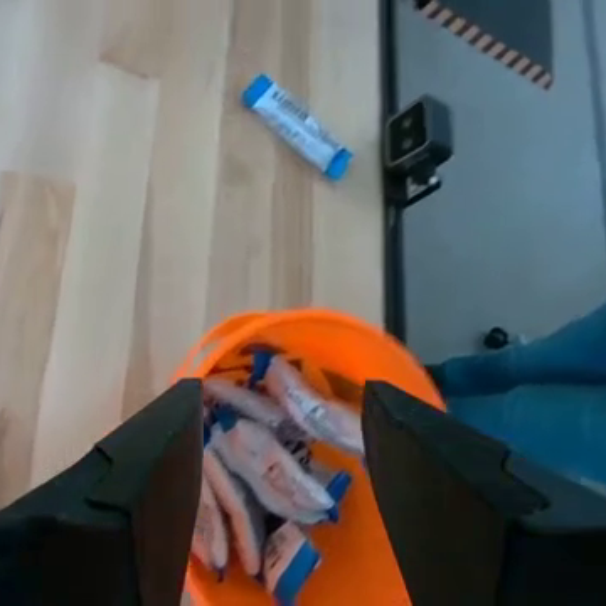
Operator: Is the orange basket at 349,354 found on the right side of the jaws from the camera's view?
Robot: Yes
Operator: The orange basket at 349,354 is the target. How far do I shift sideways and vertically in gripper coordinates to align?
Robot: Right: 1.8 in; down: 2.4 in.
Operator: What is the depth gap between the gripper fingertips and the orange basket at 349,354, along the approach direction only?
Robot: 6.1 in.
